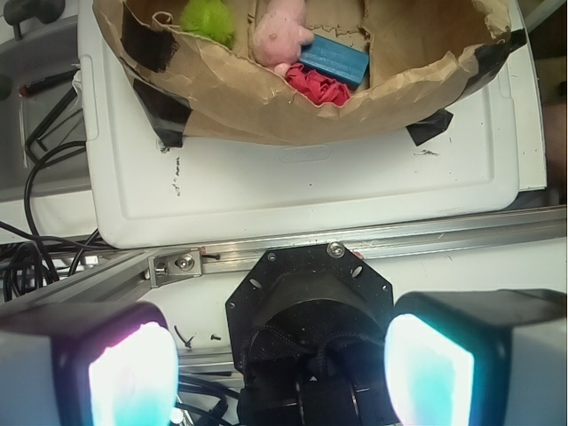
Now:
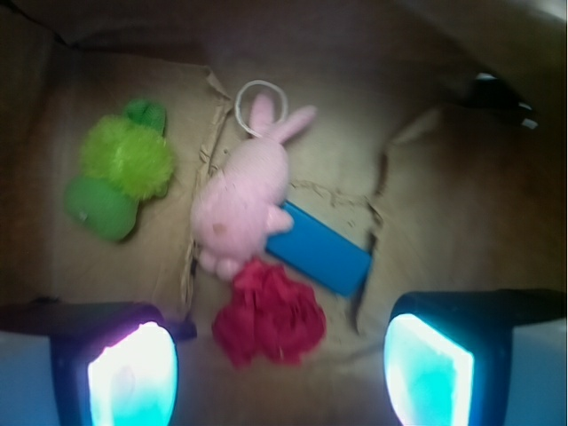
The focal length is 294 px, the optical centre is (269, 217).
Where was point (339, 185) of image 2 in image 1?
[338, 23]
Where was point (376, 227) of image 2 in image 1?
[368, 40]
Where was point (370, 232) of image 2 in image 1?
[364, 46]
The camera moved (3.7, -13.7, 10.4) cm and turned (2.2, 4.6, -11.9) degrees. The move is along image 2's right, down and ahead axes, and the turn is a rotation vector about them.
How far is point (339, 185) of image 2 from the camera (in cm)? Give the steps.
Same point in image 1: (338, 23)
Lens distortion: too large to triangulate
Depth by eye ≈ 16.9 cm
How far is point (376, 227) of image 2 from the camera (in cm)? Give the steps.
Same point in image 1: (368, 40)
Lens distortion: too large to triangulate
Depth by eye ≈ 17.0 cm
